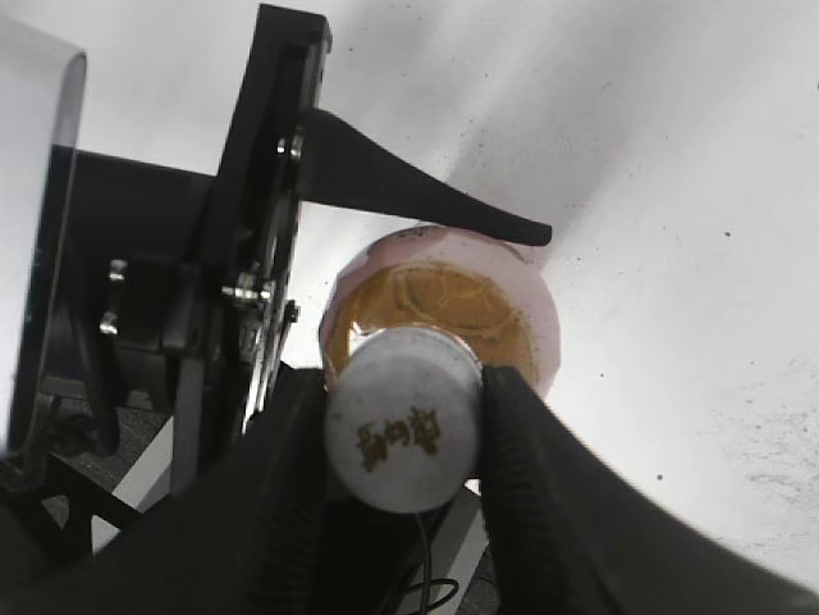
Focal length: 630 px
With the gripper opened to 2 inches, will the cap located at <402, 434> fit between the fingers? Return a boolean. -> true
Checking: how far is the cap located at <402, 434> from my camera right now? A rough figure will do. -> 11 centimeters
